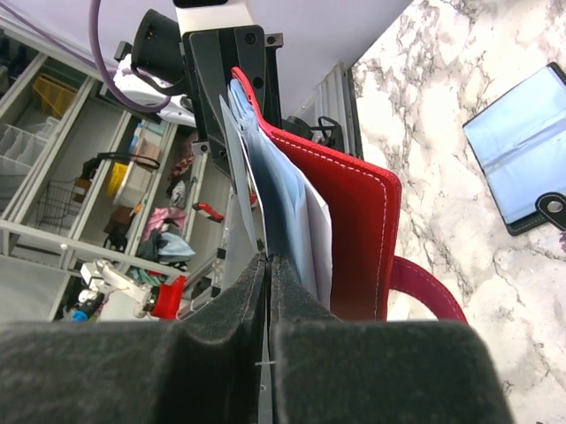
finger-to-red card holder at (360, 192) gap (mm) = 49
end effector lateral offset to the black wallet at (516, 137) (mm) = 241 right
jaw tips to the black wallet at (516, 137) forward along the gripper's axis (mm) = 202
